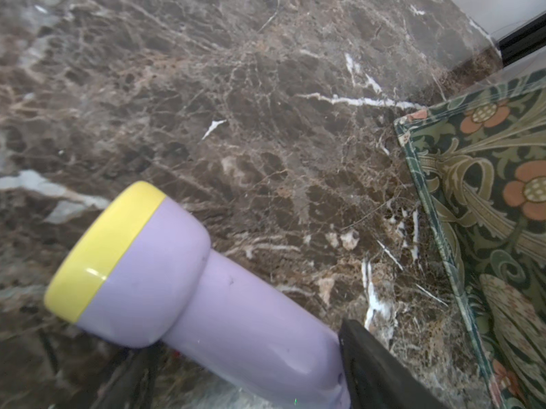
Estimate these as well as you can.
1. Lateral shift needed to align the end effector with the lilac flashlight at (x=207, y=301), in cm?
1.3 cm left, more or less.
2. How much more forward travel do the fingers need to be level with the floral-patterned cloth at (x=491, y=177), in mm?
Approx. 81 mm.
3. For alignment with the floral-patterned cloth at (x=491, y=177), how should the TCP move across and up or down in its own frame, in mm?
Move 162 mm right and 34 mm up.
